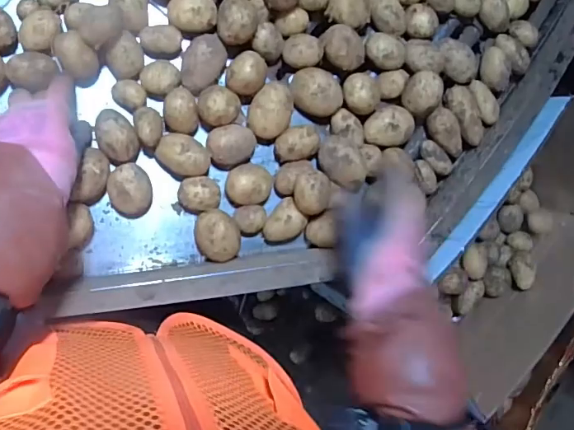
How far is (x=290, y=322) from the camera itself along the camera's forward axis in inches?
52.61

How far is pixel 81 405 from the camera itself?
26.3 centimetres

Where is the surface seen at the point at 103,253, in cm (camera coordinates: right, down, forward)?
(-19.0, 3.9, 50.1)

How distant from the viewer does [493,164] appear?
22.52 inches

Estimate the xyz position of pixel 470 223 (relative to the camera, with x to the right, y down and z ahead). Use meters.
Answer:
(0.224, 0.004, 0.581)

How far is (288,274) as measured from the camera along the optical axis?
0.52 meters

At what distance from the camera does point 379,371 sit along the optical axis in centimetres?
39.6

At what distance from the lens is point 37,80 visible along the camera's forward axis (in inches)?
17.03

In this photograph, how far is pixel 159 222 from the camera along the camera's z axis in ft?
1.70

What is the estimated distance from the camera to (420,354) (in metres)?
0.40

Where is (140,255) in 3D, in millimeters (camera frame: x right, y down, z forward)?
(-152, 42, 511)

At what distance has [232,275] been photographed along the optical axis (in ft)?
1.61
